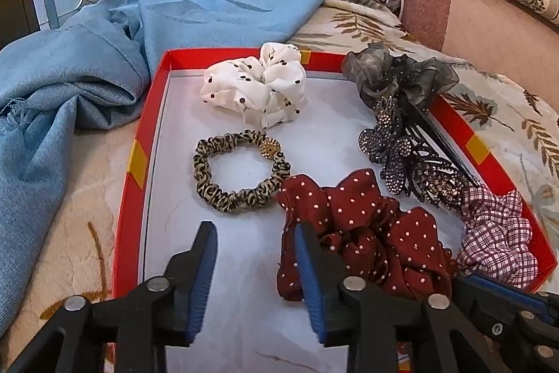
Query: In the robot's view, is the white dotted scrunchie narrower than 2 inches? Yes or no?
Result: no
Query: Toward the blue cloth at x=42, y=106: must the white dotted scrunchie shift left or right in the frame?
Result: left
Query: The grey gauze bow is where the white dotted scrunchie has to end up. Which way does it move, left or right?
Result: right
